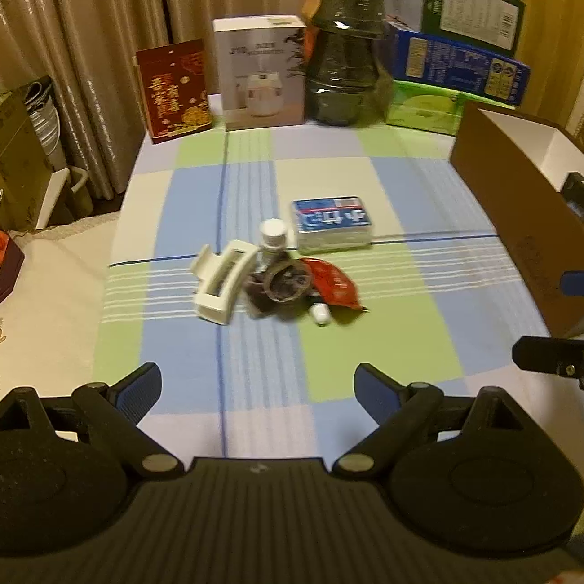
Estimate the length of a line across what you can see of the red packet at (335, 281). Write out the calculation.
Actual span ≈ 3.0 cm
Opposite edges: (319, 292), (346, 275)
Span in the image = √((346 − 319)² + (292 − 275)²) = 32 px
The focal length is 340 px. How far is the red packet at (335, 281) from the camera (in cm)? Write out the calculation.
Distance from the camera = focal length × actual span ÷ span in the image = 340 × 3.0 ÷ 32 = 31.9 cm
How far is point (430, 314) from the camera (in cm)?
30.5
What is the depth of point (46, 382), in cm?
55.4
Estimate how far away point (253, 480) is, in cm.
5.6
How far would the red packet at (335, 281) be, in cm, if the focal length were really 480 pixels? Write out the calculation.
Distance from the camera = focal length × actual span ÷ span in the image = 480 × 3.0 ÷ 32 = 45.0 cm
